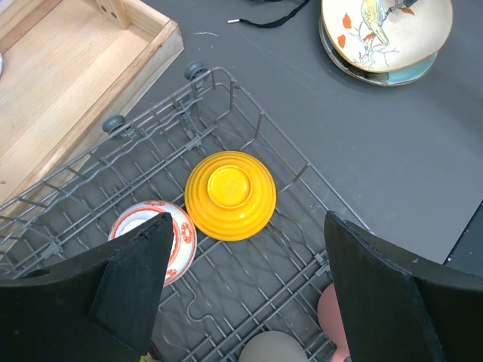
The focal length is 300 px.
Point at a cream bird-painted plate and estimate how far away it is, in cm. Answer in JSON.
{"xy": [381, 35], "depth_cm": 47.7}
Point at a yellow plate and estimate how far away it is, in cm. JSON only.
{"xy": [230, 192], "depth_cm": 36.5}
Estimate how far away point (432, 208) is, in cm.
42.9
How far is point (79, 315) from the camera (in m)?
0.07
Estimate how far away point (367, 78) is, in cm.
45.9
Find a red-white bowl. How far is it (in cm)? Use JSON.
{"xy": [139, 213], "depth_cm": 35.6}
